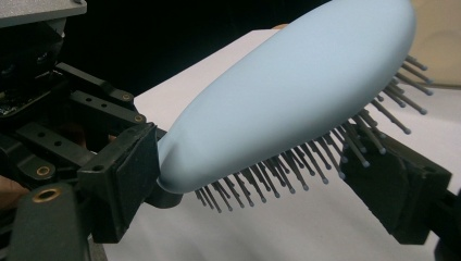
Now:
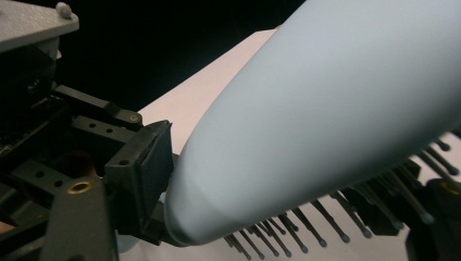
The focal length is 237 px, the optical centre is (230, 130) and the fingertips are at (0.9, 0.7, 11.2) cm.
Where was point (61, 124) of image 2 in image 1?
[61, 95]
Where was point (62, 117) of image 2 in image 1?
[62, 90]
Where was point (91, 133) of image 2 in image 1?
[87, 106]
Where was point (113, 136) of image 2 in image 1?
[107, 110]
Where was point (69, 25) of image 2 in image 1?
[78, 8]
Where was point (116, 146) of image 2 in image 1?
[109, 121]
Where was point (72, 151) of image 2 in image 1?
[68, 126]
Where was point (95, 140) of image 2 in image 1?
[89, 113]
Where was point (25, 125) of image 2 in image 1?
[29, 92]
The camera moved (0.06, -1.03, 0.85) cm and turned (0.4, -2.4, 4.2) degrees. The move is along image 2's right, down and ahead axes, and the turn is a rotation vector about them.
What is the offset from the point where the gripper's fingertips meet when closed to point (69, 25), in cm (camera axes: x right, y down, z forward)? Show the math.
Match in image 1: (78, 8)
Lens distortion: too large to triangulate
Estimated depth ~ 10.9 cm
Right of the camera = (x - centre x) * depth / focal length = (69 - 230) * 10.9 / 237 = -7.4 cm
Down from the camera = (y - centre y) * depth / focal length = (25 - 130) * 10.9 / 237 = -4.8 cm
Offset = (right, down, depth) - fingertips = (-7.4, -4.8, 10.9) - (0.9, 0.7, 11.2) = (-8.3, -5.5, -0.3) cm
If I closed now, would that point be between the fingertips? no
